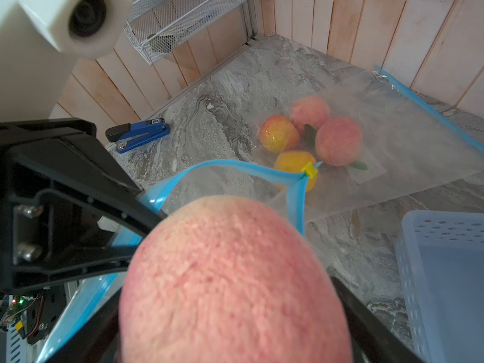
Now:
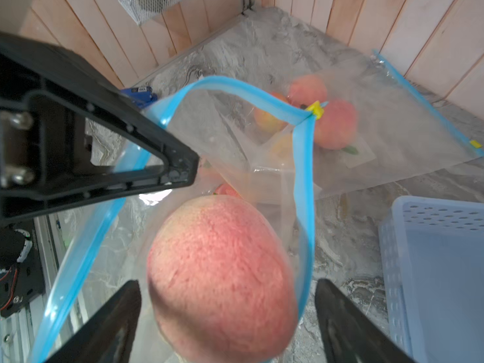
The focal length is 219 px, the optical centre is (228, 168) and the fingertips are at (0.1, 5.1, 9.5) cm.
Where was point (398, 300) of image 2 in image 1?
[419, 324]
